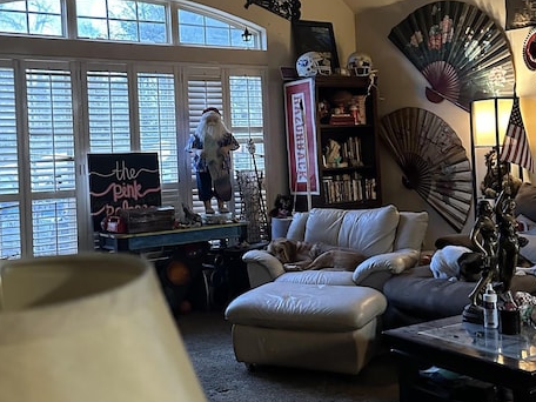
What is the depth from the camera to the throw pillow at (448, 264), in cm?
409.8
